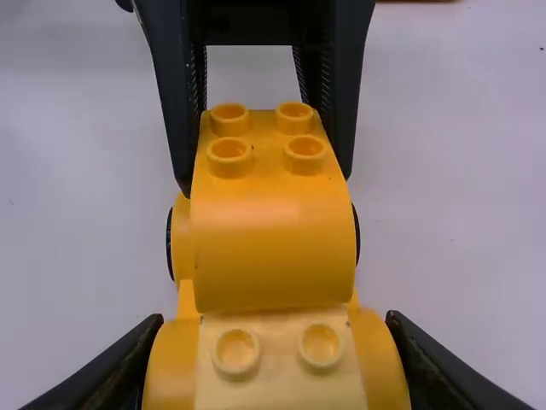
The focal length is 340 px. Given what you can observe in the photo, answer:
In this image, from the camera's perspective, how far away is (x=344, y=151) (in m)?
0.08

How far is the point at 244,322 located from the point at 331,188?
33 mm

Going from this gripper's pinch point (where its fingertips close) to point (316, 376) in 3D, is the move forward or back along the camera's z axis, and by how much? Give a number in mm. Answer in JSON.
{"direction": "back", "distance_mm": 30}

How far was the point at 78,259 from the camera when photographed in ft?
0.42

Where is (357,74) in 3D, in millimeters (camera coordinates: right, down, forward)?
(20, -32, 80)

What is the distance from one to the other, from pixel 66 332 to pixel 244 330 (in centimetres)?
7.8

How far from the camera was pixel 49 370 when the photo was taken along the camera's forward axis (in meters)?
0.10

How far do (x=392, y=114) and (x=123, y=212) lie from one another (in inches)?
6.25

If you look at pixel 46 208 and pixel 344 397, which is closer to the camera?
pixel 344 397

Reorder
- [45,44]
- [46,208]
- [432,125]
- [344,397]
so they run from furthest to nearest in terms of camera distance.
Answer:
[45,44] → [432,125] → [46,208] → [344,397]

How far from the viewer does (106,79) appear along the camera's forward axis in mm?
227

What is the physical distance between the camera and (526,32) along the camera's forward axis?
0.29 m

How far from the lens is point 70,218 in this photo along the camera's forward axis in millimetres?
142

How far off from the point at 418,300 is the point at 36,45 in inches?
12.73

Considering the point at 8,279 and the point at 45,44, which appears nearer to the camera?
the point at 8,279

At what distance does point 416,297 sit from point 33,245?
0.15m

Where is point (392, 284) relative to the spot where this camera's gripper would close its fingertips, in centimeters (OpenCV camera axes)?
(4.2, -0.7, 2.7)

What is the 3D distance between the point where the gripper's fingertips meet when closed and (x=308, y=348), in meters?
0.03

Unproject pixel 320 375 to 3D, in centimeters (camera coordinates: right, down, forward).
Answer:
(0.9, 3.2, 6.5)

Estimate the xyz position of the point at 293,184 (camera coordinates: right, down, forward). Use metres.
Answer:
(0.004, -0.005, 0.071)

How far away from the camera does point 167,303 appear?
0.381ft

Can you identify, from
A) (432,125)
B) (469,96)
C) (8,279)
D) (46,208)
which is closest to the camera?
(8,279)

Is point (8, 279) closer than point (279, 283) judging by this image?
No

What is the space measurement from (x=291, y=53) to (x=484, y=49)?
15.8 centimetres

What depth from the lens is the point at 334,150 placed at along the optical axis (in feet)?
0.27

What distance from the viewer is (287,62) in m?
0.25

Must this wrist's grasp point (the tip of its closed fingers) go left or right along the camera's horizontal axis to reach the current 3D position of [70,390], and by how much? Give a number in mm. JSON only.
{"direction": "left", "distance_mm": 36}
